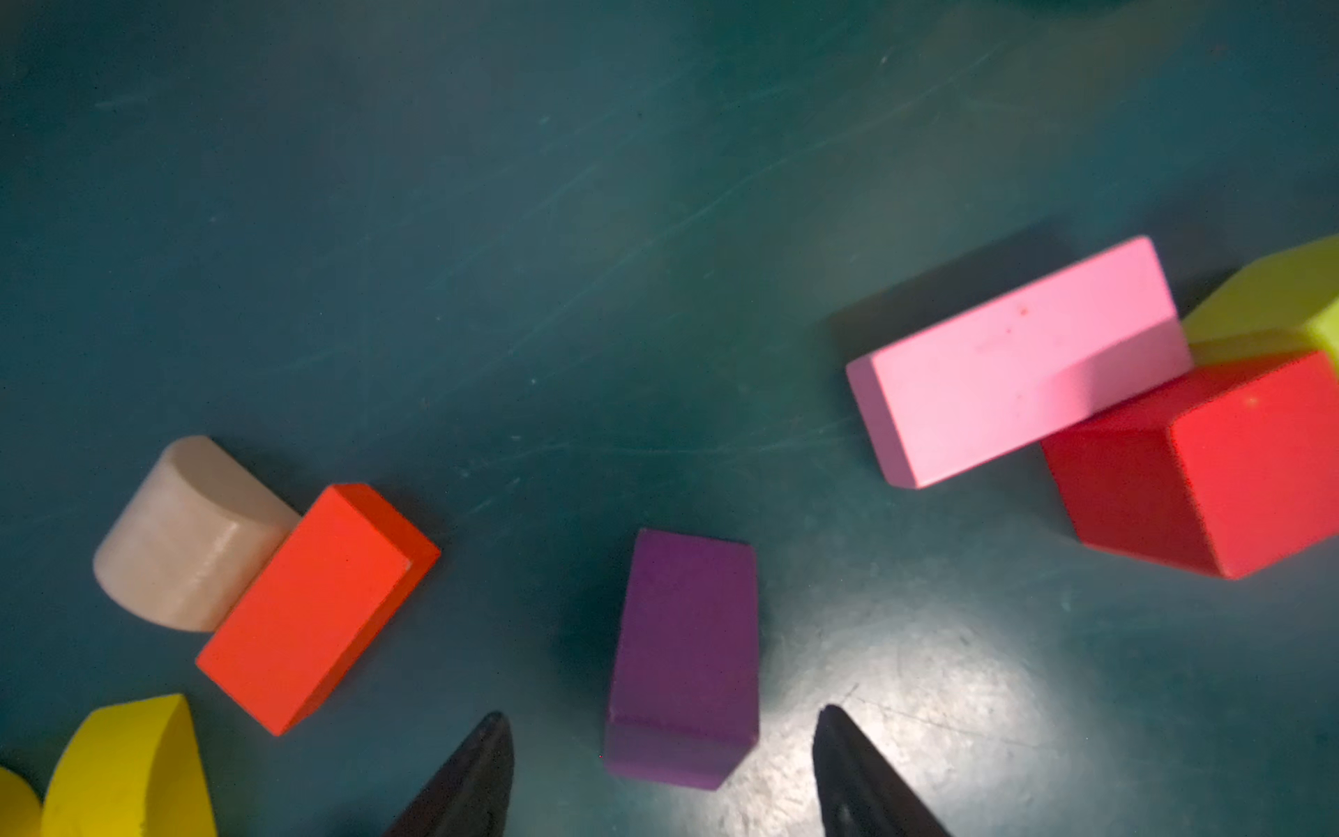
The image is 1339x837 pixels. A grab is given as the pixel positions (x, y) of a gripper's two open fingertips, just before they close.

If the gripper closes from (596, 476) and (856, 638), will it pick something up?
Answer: No

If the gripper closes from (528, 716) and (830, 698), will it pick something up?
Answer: Yes

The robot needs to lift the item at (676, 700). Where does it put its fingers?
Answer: [[570, 644], [794, 680]]

